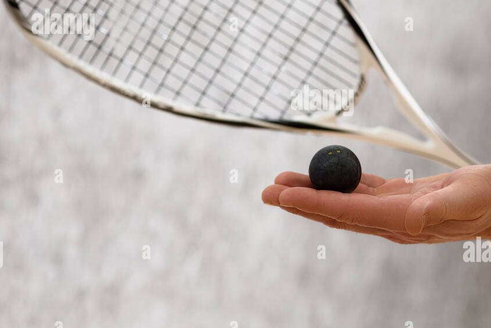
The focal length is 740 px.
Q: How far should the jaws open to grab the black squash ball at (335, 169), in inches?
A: 1.5in
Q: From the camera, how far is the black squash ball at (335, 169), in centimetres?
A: 53.0cm
